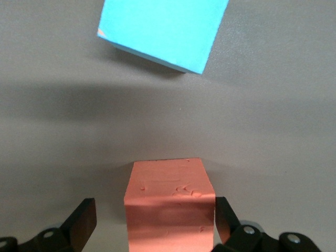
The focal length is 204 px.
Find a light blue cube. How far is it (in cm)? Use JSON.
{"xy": [163, 31], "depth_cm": 10.7}
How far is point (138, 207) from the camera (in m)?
0.133
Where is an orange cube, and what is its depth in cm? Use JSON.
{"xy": [169, 205], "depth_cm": 13.4}
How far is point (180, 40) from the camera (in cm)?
10.8
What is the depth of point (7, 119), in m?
0.170
